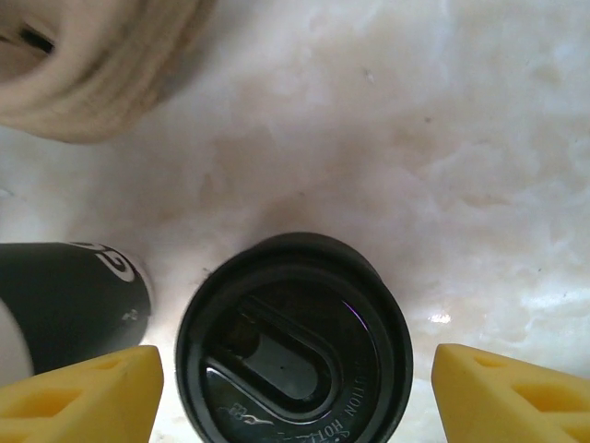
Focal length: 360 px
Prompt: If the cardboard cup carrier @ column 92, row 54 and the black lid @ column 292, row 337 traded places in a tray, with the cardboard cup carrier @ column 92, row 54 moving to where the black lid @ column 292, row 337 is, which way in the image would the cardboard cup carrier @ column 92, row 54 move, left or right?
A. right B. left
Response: A.

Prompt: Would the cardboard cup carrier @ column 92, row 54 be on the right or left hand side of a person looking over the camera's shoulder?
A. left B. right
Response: A.

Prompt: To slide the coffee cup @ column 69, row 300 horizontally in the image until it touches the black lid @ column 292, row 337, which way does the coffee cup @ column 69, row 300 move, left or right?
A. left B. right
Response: B.

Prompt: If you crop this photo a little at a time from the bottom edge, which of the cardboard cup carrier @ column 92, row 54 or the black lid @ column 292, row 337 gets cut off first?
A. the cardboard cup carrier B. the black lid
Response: B.

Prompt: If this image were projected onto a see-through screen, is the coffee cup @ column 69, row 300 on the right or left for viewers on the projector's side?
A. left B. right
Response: A.

